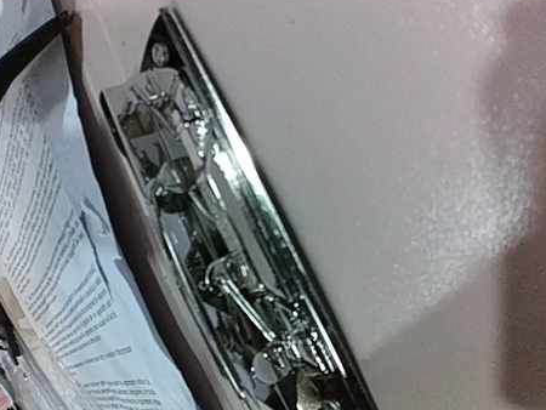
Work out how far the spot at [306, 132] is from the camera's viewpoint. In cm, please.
Approx. 6.8 centimeters.
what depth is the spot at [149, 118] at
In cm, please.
Approx. 9.3 centimeters.
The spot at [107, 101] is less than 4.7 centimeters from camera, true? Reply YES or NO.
NO.
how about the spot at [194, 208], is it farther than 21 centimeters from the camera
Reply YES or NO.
NO.
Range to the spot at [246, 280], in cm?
Approx. 8.4 centimeters.
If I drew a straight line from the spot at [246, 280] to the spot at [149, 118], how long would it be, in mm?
Approx. 44 millimeters.
